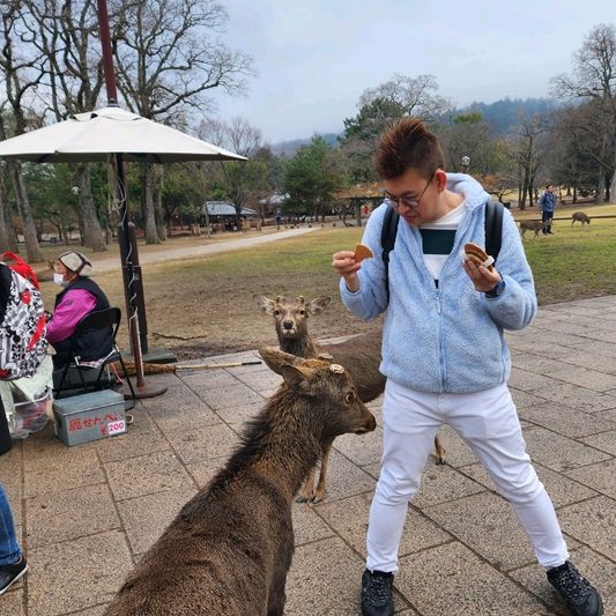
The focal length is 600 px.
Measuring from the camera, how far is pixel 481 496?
3990mm

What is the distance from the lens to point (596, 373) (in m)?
6.60

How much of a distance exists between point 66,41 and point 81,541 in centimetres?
3376

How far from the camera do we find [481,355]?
2489 millimetres

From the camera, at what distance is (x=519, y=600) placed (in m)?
2.88

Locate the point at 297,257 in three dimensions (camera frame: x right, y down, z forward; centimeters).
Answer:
(-41, -204, 2427)

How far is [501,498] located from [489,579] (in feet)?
3.11

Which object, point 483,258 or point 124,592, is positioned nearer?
point 124,592

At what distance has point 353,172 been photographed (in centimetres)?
6463

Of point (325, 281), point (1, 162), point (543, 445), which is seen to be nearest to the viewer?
point (543, 445)

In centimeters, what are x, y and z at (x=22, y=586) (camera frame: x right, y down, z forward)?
(-156, 152, 330)

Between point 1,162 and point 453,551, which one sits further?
point 1,162

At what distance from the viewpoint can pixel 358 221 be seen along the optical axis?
182ft

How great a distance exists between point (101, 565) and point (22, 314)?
1549 mm

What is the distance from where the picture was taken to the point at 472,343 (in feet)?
8.17

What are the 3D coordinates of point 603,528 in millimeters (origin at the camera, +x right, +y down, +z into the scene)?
(1763, 1315, 3474)

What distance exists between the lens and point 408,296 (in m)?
2.60

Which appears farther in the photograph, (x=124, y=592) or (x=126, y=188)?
(x=126, y=188)

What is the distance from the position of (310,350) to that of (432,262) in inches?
113

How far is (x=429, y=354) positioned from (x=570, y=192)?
7507 cm

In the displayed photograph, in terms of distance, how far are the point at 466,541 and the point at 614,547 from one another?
0.81 meters

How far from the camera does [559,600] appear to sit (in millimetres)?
2848

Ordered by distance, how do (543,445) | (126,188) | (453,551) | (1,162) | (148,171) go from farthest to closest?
(148,171) > (1,162) > (126,188) > (543,445) > (453,551)
